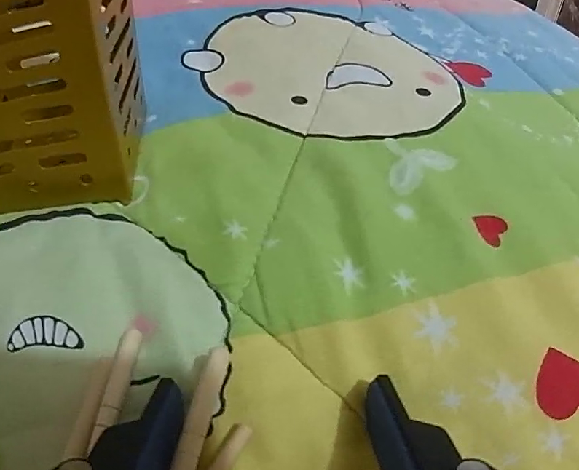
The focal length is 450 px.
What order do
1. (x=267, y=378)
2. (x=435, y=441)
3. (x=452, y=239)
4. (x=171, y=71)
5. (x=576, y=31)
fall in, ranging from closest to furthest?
(x=435, y=441) < (x=267, y=378) < (x=452, y=239) < (x=171, y=71) < (x=576, y=31)

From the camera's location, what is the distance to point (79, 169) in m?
0.15

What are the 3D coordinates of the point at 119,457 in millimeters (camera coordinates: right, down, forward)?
(-34, 44, 77)

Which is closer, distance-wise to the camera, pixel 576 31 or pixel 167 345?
pixel 167 345

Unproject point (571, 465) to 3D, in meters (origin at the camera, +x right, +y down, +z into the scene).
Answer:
(0.085, 0.066, 0.101)

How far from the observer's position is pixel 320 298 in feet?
0.46

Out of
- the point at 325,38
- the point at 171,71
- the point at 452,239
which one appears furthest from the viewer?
the point at 325,38

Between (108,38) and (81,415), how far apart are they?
0.402ft

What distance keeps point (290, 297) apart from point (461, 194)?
0.08m

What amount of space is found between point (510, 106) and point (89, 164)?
0.690 ft

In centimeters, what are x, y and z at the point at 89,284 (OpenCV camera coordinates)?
(-6.6, 1.6, 13.8)

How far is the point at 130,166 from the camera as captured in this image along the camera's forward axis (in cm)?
17.1

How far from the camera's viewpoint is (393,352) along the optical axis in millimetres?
126

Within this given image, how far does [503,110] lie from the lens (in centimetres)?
21.5

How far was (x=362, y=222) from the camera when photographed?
0.16 metres

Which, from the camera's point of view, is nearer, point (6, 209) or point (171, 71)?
point (6, 209)

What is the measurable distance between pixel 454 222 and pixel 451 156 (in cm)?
4.0

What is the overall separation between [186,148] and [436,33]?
0.20m

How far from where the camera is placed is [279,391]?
11.9cm

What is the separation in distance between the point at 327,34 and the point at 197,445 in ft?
0.79

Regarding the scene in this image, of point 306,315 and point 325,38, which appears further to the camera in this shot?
point 325,38

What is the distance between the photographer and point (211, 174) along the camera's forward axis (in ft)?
0.58

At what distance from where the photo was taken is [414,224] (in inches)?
6.24
